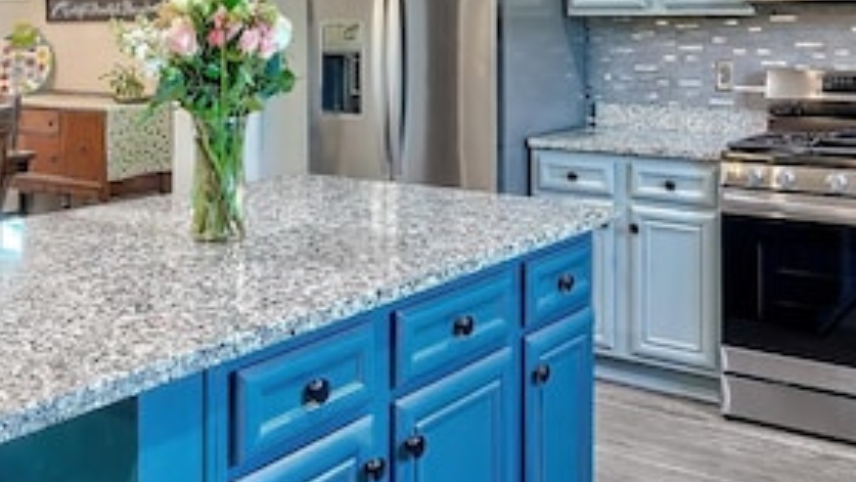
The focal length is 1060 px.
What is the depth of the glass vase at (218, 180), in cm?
208.8
